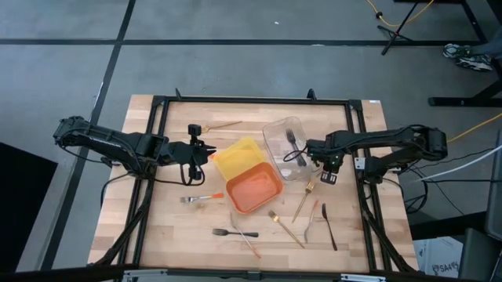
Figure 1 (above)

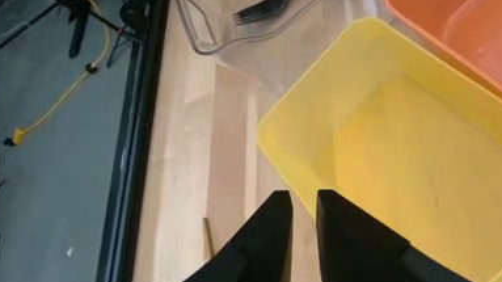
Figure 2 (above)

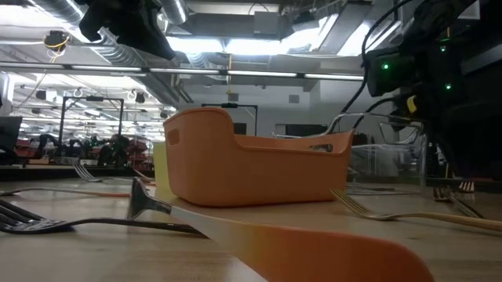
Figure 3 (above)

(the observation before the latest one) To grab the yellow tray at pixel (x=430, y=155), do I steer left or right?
right
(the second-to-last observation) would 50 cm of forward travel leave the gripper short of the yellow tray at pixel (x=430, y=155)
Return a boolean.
false
